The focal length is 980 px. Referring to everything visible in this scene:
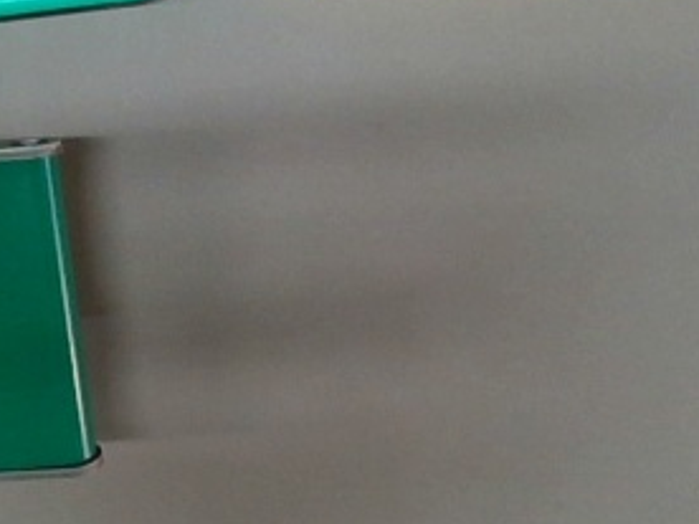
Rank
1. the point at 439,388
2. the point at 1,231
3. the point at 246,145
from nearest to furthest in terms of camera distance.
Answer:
the point at 1,231 → the point at 246,145 → the point at 439,388

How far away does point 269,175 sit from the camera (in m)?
0.492

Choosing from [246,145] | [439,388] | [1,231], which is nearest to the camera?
[1,231]

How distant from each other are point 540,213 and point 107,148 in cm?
22.0

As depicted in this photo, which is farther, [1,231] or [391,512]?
[391,512]

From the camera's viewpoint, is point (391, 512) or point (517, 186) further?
point (391, 512)

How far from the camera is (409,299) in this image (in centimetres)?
51.9

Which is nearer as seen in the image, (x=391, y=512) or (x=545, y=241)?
(x=545, y=241)

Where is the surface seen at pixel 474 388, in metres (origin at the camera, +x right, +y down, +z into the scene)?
(0.066, 0.068, 0.538)

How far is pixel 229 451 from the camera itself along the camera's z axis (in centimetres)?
53.7

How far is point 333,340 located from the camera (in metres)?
0.522

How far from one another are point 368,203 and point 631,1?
0.154 m

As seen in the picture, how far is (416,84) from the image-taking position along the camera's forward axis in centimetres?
48.6

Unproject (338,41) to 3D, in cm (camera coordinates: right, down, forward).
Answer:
(-0.7, -10.5, 47.6)

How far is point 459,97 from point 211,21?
0.411ft

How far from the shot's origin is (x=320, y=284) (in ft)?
1.680

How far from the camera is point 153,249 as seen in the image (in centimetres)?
49.7

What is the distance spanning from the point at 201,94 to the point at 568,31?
0.580 feet

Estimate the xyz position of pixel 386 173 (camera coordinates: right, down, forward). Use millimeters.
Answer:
(17, -44, 498)

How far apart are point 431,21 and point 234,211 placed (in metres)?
0.132

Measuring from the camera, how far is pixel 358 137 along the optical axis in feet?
1.611

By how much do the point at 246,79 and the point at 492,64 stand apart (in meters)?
0.118

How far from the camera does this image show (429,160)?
49.8cm
